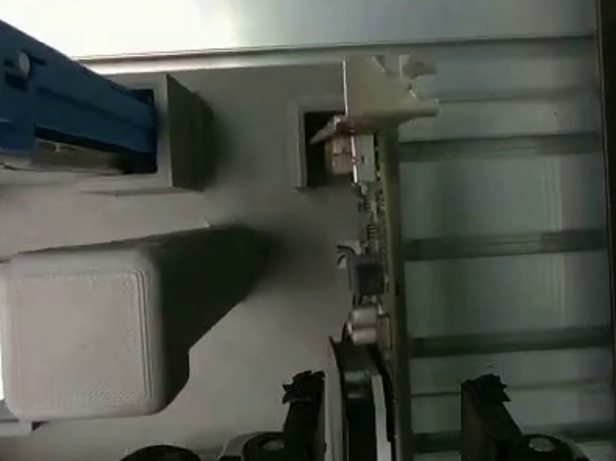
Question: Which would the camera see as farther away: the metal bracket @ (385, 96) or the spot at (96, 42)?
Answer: the spot at (96, 42)

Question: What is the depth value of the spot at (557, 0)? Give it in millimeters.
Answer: approximately 233 mm

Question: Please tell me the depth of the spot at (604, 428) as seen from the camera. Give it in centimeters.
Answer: approximately 24.3 cm

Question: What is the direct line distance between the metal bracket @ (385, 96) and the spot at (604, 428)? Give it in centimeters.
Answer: approximately 19.5 cm

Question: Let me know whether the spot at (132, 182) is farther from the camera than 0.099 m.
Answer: yep

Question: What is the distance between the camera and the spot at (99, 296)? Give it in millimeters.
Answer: approximately 104 mm

